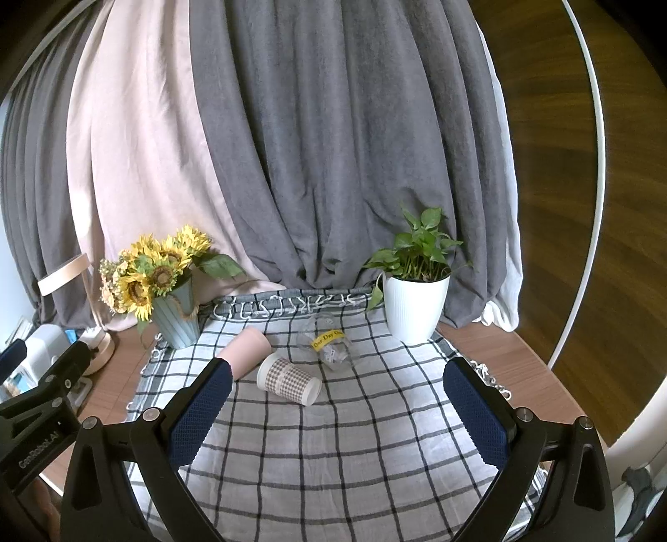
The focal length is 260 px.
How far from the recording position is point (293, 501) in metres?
0.249

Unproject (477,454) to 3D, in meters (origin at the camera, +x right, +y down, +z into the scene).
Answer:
(0.212, 0.254, 0.282)

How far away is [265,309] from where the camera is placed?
65.7cm

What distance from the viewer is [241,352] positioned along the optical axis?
1.520 ft

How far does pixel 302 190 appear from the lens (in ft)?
1.810

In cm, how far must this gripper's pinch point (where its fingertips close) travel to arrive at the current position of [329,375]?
36.7

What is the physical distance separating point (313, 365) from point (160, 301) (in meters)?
0.359

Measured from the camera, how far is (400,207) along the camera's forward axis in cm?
58.4

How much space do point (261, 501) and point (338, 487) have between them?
110 millimetres

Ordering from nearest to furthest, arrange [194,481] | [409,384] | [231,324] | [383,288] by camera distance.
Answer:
1. [194,481]
2. [409,384]
3. [383,288]
4. [231,324]

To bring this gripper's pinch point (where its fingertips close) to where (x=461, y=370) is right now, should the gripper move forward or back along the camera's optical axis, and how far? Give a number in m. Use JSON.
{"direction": "back", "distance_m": 0.041}

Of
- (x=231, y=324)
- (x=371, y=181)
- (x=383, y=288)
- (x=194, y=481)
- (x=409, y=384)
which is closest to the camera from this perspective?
(x=194, y=481)

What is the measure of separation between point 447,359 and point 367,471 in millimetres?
287

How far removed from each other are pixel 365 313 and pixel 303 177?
1.210 ft

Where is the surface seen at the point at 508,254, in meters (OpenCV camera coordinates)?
(0.416, -0.075, 0.517)

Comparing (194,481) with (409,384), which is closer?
(194,481)

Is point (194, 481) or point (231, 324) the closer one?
point (194, 481)

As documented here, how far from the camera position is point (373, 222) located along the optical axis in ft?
2.139

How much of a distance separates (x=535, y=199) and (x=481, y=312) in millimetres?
299

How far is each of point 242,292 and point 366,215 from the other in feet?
1.300

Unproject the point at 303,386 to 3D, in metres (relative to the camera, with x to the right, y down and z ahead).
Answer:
(-0.053, 0.162, 0.390)

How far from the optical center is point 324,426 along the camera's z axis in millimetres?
367

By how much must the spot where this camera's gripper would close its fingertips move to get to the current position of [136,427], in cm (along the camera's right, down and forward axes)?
(-6.4, 0.8, -7.7)

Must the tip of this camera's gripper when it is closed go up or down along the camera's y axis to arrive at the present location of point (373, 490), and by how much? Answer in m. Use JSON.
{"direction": "down", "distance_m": 0.238}

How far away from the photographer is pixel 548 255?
1.304 feet

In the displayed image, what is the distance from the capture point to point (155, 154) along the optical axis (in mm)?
453

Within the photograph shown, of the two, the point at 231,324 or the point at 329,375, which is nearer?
the point at 329,375
